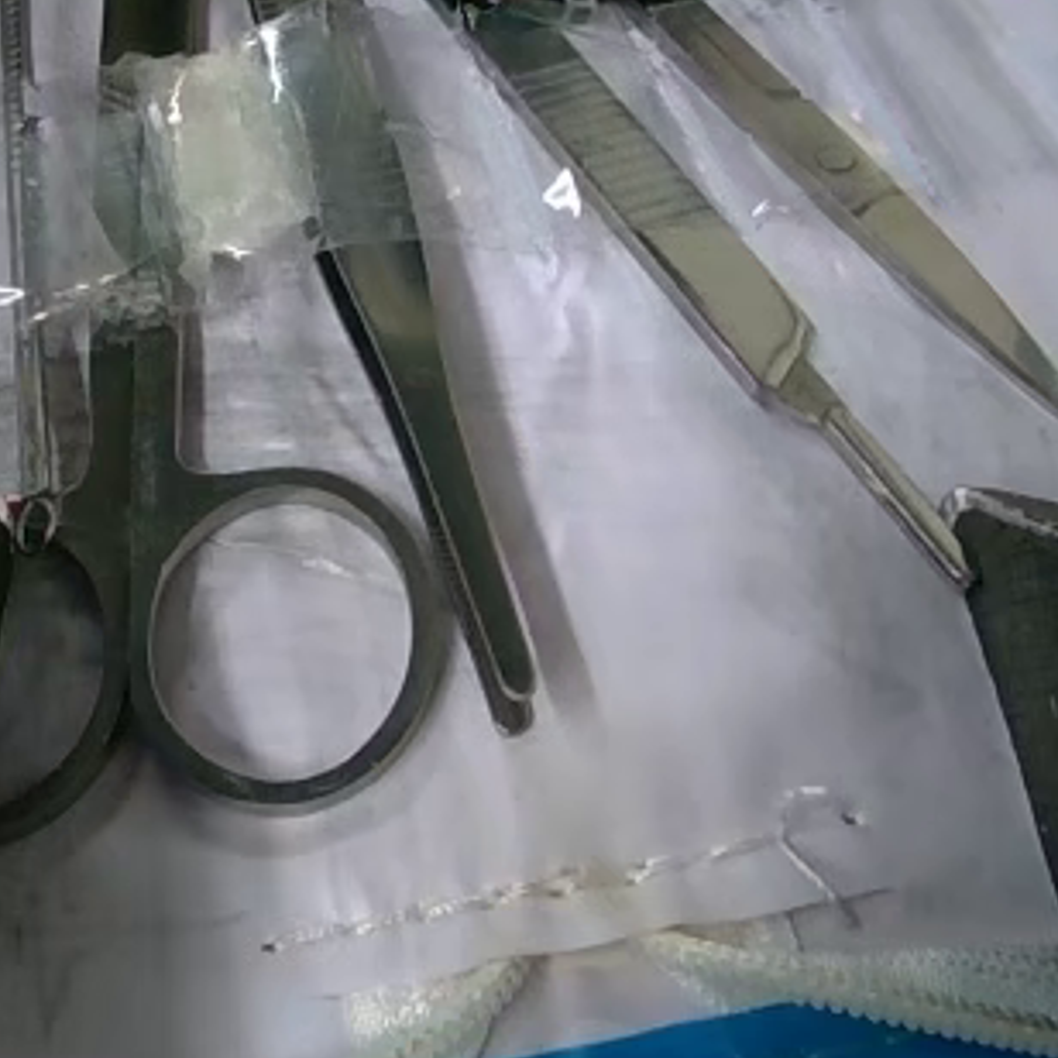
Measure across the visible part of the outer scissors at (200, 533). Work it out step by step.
True span ≈ 2.9 cm
Edges: (49, 509), (428, 570)
Span in pixels = √((428 - 49)² + (570 - 509)²) = 384 px
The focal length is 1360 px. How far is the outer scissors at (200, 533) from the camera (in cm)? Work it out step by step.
Depth = focal length · true span / span in pixels = 1360 · 2.9 / 384 = 10.3 cm
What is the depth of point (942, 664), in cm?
9.4
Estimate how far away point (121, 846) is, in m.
0.090
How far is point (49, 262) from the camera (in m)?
0.113
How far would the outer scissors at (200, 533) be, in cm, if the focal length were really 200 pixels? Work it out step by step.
Depth = focal length · true span / span in pixels = 200 · 2.9 / 384 = 1.5 cm
